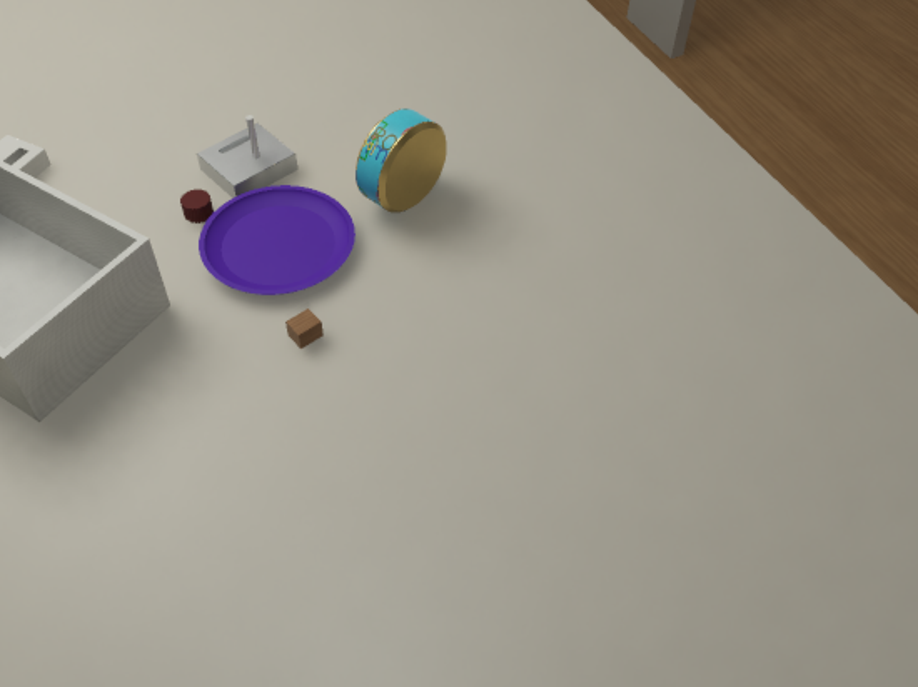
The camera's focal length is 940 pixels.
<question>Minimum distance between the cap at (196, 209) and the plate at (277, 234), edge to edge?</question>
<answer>0.007 meters.</answer>
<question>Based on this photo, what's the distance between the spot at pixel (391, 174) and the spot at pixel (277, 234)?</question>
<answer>0.114 meters.</answer>
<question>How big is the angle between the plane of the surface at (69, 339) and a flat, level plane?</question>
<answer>90°.</answer>
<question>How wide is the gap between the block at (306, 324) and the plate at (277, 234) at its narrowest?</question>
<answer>0.027 meters.</answer>
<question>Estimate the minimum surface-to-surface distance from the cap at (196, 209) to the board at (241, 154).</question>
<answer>0.020 meters.</answer>
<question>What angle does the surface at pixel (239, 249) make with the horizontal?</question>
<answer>0°.</answer>
